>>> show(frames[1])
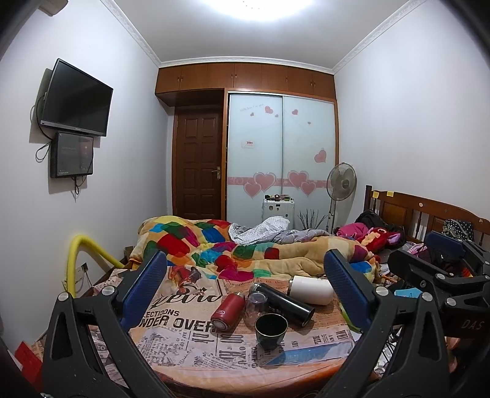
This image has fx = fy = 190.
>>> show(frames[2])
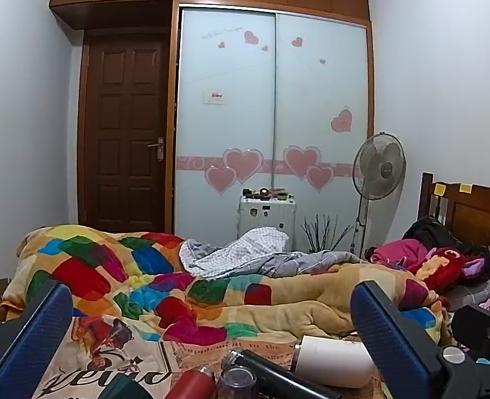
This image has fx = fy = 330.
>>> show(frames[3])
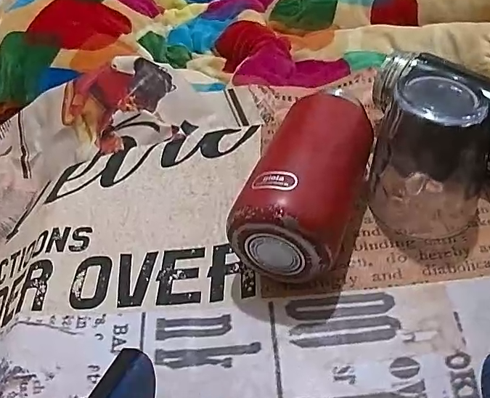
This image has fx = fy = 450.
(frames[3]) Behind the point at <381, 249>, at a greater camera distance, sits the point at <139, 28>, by 449 mm.
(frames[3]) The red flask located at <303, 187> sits 212 mm from the camera.
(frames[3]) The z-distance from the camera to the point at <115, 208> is 310 mm.
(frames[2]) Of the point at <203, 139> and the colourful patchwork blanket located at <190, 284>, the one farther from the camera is the point at <203, 139>.
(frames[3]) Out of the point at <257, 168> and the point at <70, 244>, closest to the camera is the point at <257, 168>.
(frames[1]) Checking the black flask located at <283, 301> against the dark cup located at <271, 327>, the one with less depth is the dark cup.
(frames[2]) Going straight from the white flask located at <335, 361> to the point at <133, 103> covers 2739 mm.
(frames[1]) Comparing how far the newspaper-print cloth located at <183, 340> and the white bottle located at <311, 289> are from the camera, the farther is the white bottle.
